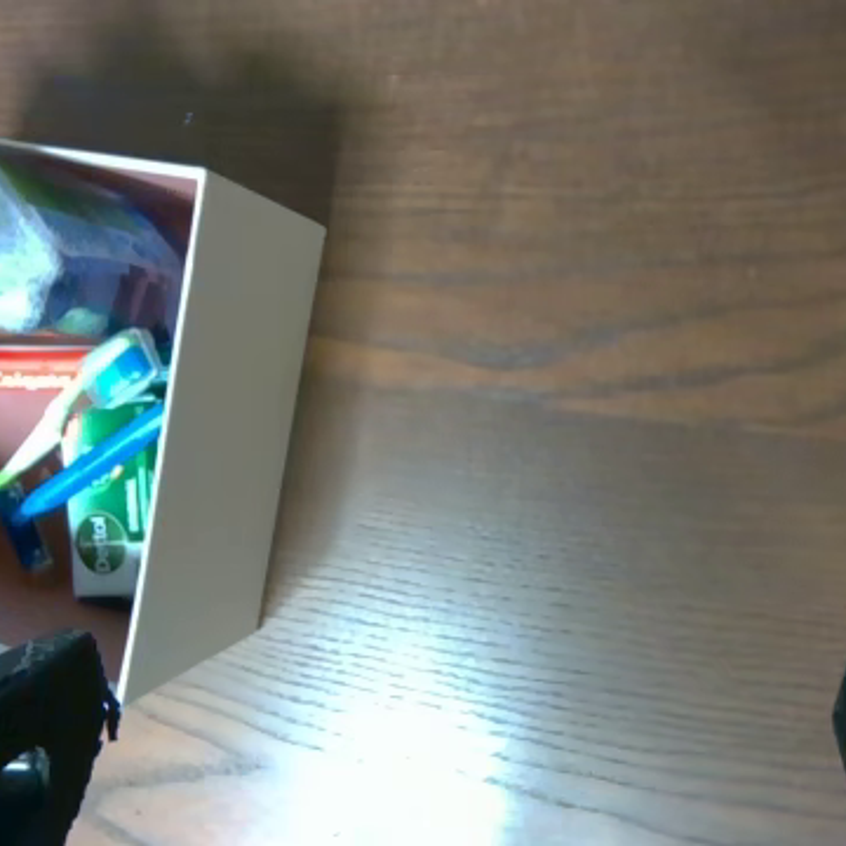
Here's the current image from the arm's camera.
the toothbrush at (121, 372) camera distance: 31.0cm
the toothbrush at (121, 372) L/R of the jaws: Left
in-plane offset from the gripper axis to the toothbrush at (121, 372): 14.0cm left, 4.0cm down
